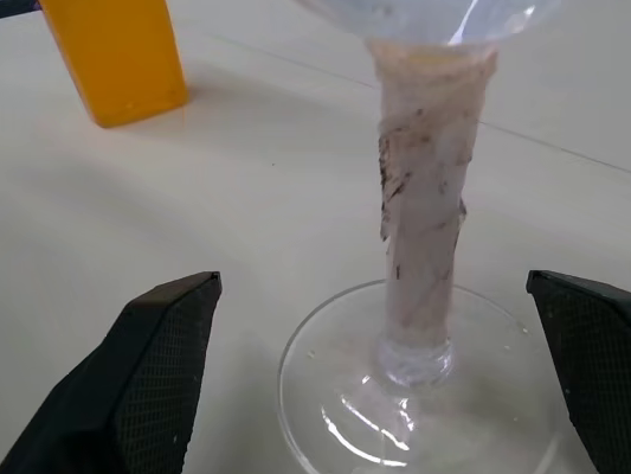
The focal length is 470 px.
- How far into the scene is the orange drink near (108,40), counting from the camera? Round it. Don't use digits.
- twenty-five centimetres
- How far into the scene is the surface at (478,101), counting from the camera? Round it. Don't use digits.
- seven centimetres
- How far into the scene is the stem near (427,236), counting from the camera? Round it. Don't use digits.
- eight centimetres
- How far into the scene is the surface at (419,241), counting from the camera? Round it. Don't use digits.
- eight centimetres
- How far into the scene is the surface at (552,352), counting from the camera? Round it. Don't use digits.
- nine centimetres
